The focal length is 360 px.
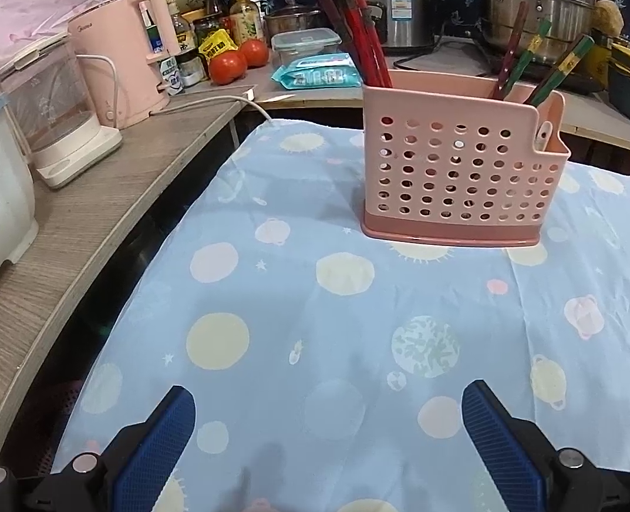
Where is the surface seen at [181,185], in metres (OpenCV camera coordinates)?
(-0.182, -0.098, 0.462)

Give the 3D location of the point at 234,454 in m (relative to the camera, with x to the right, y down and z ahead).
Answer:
(-0.054, 0.129, 0.207)

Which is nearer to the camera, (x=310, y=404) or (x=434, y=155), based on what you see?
(x=310, y=404)

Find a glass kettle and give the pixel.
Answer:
[52,120]

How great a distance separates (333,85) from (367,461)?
0.597 meters

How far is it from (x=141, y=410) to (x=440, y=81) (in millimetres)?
365

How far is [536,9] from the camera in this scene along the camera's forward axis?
491mm

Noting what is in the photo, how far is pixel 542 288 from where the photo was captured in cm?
27.3

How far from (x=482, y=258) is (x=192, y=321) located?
26.3 centimetres

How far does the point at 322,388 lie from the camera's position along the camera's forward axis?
0.236 metres

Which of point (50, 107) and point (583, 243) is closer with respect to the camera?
point (583, 243)

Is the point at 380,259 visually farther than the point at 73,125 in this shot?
No

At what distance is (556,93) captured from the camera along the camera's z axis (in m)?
0.256

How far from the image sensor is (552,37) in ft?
1.725

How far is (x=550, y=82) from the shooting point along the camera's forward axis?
0.670ft

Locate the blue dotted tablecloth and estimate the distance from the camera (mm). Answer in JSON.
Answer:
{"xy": [384, 349], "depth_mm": 252}

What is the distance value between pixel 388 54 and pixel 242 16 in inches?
16.68

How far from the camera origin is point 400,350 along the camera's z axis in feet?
0.819

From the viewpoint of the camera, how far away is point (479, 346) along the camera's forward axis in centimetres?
24.2

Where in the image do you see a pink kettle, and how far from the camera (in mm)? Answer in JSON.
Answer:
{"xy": [125, 56], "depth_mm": 483}

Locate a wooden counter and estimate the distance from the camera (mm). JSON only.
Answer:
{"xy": [49, 267], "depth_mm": 302}

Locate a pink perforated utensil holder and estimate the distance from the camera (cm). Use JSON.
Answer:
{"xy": [463, 167], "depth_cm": 27.0}
